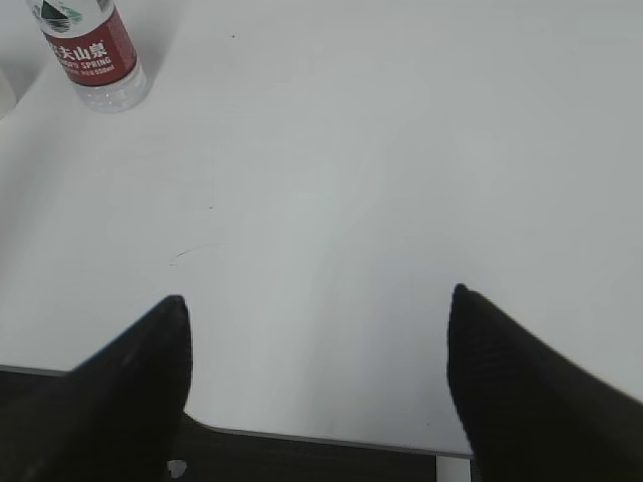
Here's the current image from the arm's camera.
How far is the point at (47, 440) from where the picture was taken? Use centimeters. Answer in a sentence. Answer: The point at (47, 440) appears at a camera distance of 6.6cm.
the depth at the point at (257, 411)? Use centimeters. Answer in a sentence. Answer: The point at (257, 411) sits 30.6cm from the camera.
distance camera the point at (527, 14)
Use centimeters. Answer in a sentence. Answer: From where the picture was taken, the point at (527, 14) is about 52.3cm away.
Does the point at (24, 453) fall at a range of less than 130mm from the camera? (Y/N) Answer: Y
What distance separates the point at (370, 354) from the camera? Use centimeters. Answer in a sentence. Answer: Relative to the camera, the point at (370, 354) sits at a depth of 32.3cm.
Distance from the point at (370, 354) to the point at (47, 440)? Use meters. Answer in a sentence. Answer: In the real scene, the point at (47, 440) and the point at (370, 354) are separated by 0.272m, point to point.
